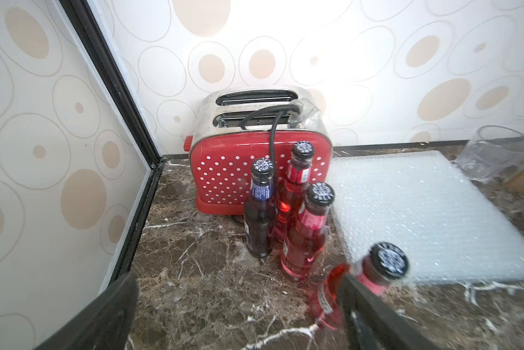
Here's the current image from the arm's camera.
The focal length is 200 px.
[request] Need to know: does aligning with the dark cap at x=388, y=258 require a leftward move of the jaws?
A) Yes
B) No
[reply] B
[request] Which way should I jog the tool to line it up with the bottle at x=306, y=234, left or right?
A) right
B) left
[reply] A
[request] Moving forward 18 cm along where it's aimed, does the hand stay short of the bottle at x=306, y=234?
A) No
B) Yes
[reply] A
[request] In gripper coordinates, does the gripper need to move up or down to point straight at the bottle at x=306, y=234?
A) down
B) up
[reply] A
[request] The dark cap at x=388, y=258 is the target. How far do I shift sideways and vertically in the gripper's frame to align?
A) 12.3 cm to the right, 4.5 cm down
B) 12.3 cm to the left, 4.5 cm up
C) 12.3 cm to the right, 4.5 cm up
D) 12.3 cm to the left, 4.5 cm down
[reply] A
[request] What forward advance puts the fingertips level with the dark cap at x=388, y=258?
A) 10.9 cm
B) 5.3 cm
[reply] B
